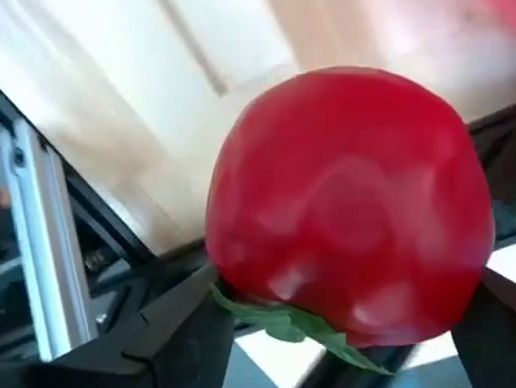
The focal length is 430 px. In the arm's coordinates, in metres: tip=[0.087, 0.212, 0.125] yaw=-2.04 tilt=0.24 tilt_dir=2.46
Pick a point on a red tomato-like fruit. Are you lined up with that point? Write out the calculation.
Red tomato-like fruit: at (349, 204)
Going straight down, the gripper lands at: (343, 278)
Error right in the picture ≈ -0.001 m
Error up in the picture ≈ 0.032 m
Picture right, in the arm's axes = (cos(yaw), sin(yaw)) = (cos(-2.04), sin(-2.04)) = (-0.452, -0.892)
Picture up, in the arm's axes = (-sin(yaw), cos(yaw)) = (0.892, -0.452)
Move = error right × picture right + error up × picture up = -0.001 × (-0.452, -0.892) + 0.032 × (0.892, -0.452) = (0.029, -0.014) m
New position = tip + move = (0.087, 0.212) + (0.029, -0.014) = (0.116, 0.198) m
Distance to move = √(0.029² + (-0.014)²) = 0.032 m
Lined up (within 0.02 m)? 0.032 ≥ 0.02, so no
